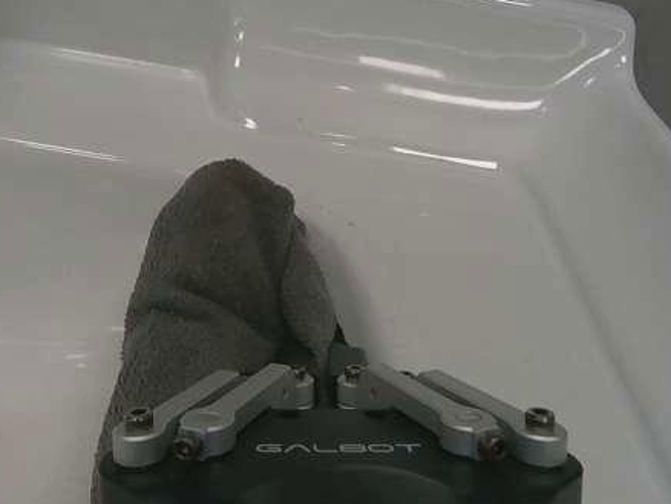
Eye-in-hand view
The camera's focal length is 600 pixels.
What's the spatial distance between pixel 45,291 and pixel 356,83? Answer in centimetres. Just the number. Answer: 20
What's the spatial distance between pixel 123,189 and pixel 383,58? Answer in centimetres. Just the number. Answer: 16
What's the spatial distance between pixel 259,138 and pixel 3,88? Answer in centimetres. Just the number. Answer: 13
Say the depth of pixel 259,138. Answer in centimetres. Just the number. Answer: 31
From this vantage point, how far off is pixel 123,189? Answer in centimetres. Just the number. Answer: 28
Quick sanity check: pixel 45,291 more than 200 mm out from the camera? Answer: Yes
